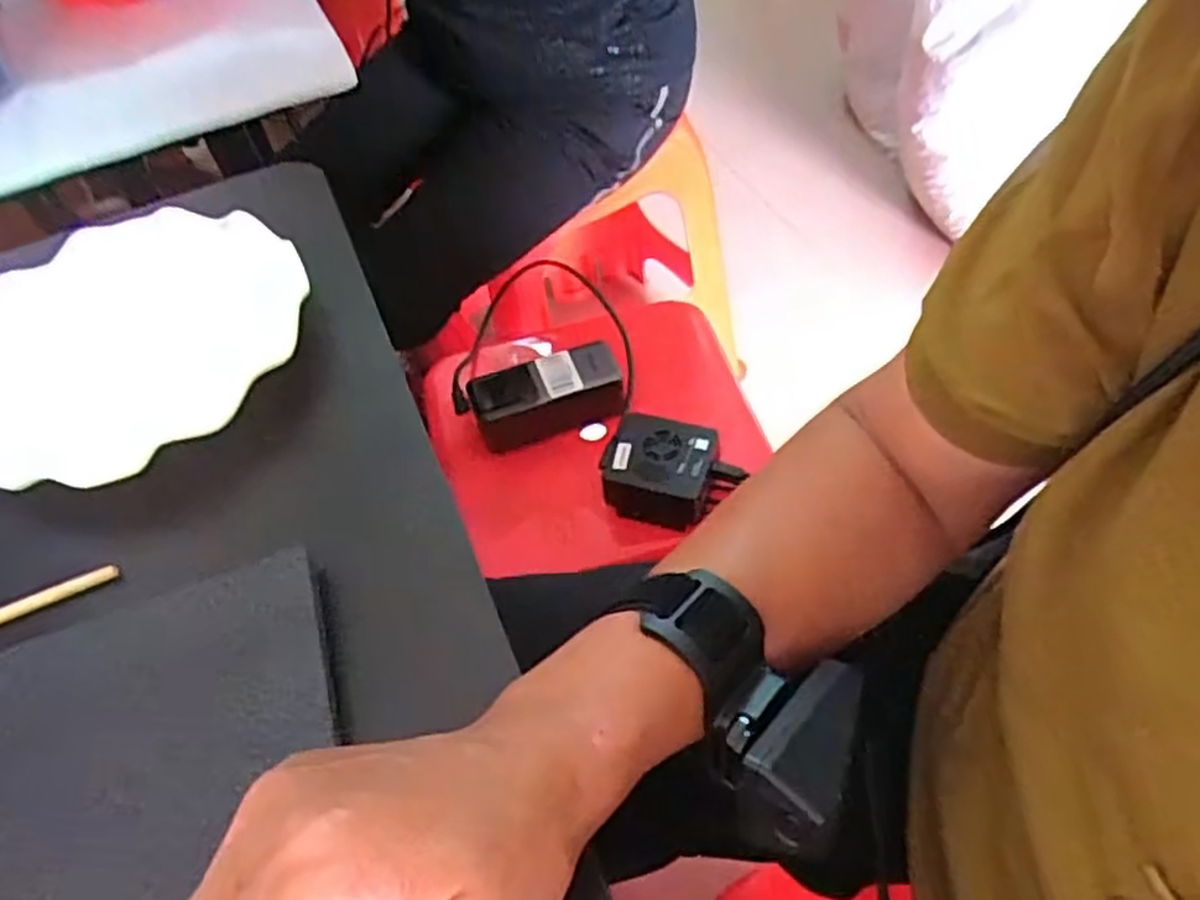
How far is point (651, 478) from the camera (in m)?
0.636
